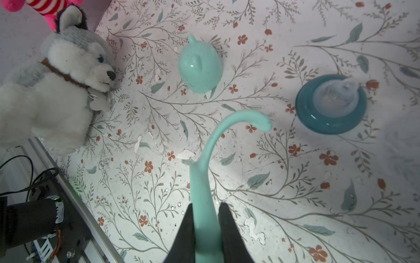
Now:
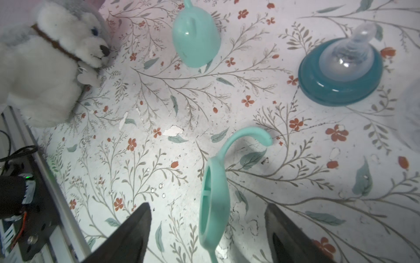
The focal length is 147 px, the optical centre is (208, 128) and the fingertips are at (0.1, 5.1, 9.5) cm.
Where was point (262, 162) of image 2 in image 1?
[266, 183]
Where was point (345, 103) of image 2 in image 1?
[336, 133]
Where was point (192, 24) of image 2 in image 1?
[197, 61]
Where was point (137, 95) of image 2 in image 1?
[148, 120]
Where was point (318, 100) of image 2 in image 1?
[313, 129]
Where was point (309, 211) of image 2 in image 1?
[306, 224]
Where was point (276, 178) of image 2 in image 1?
[279, 197]
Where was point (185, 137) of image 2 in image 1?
[197, 160]
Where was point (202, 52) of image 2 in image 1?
[207, 83]
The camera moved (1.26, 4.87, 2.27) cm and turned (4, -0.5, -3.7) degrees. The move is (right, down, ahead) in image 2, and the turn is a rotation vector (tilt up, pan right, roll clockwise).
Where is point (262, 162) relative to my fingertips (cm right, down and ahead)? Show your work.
In image 1: (266, 183)
Lens distortion: small
Without the rotation = (266, 183) rotated by (-4, 0.5, 3.7) degrees = (265, 199)
Disparity in y = 199 - 162 = 37 px
Pixels from centre = 199 - 128 = 71 px
Depth = (focal length * move down - pixels from centre * move ahead) / disparity = (147 * 4.87 - 71 * 2.27) / 37 = (715.89 - 161.17) / 37 = 554.72 / 37 = 15.0 cm
Right of the camera ≈ 5.5 cm
Down from the camera ≈ 3.2 cm
From the fingertips = (right, down, depth) - fingertips = (5.5, 3.2, 15.0) - (0.1, 5.1, 9.5) = (5.4, -1.9, 5.5) cm
Is that point where the fingertips would close? no
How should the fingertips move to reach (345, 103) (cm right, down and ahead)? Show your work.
In image 1: (336, 133)
Lens distortion: small
Without the rotation = (336, 133) rotated by (-4, 0.5, 3.7) degrees = (338, 152)
Disparity in y = 152 - 103 = 49 px
Pixels from centre = 152 - 128 = 24 px
Depth = (focal length * move down - pixels from centre * move ahead) / disparity = (147 * 4.87 - 24 * 2.27) / 49 = (715.89 - 54.48) / 49 = 661.41 / 49 = 13.5 cm
Right of the camera ≈ 12.7 cm
Down from the camera ≈ -2.2 cm
From the fingertips = (right, down, depth) - fingertips = (12.7, -2.2, 13.5) - (0.1, 5.1, 9.5) = (12.6, -7.3, 4.0) cm
Is that point where the fingertips would close? no
